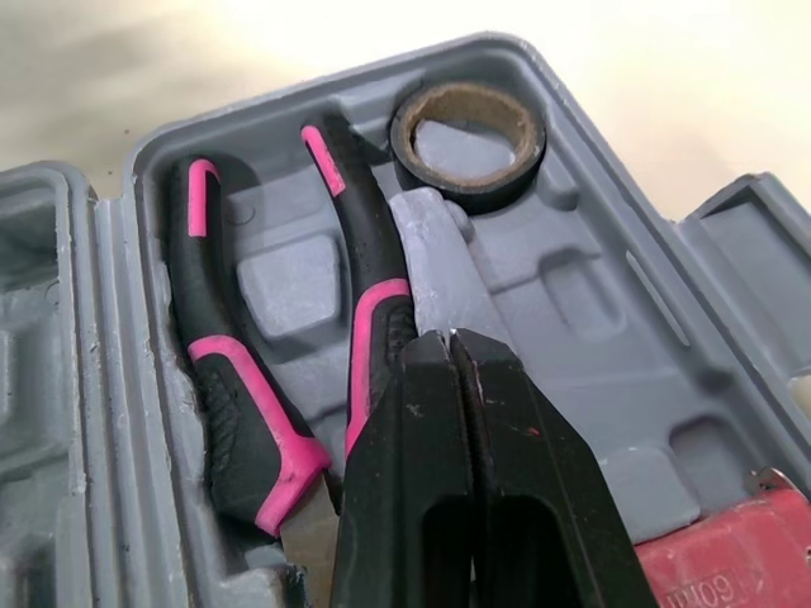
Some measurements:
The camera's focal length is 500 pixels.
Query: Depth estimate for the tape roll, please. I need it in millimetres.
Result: 148
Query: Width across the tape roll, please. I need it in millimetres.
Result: 43
